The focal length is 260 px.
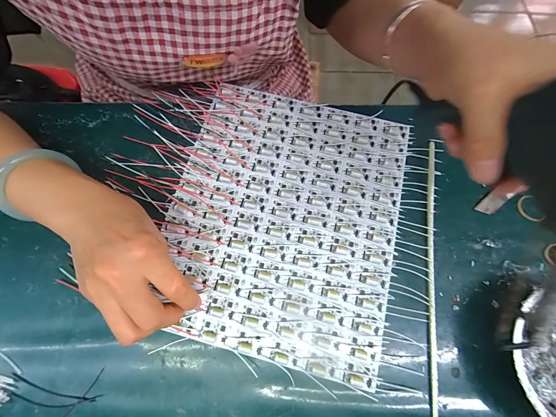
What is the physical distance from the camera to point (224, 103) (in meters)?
0.319

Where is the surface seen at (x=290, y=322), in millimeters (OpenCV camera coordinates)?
(12, 110, 253)

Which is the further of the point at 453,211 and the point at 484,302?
the point at 453,211

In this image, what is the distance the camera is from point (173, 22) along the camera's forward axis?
0.224 m

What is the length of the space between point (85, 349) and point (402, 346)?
296mm

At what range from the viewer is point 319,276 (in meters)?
0.268

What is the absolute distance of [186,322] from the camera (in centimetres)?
25.1

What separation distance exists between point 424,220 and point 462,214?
0.047 meters

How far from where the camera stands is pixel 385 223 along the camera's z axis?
0.935 ft

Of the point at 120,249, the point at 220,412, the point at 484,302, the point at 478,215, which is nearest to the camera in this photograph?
the point at 120,249

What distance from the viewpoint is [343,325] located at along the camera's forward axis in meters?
0.255

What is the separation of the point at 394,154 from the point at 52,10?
1.107ft

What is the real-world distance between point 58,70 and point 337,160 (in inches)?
30.25

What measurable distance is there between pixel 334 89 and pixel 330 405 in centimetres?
145.9

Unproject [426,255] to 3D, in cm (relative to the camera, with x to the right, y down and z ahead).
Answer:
(15.6, 4.9, 27.6)

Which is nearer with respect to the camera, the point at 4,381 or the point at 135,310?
the point at 135,310

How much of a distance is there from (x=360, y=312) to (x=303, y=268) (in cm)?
7.0

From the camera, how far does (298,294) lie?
261mm

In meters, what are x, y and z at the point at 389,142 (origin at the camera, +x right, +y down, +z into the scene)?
(0.133, -0.079, 0.313)

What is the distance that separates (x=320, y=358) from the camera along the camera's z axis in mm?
245

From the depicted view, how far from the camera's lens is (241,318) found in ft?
0.833

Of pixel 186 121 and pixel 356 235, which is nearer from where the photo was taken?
pixel 356 235

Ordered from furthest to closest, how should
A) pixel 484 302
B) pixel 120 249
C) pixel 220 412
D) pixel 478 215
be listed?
pixel 478 215
pixel 484 302
pixel 220 412
pixel 120 249
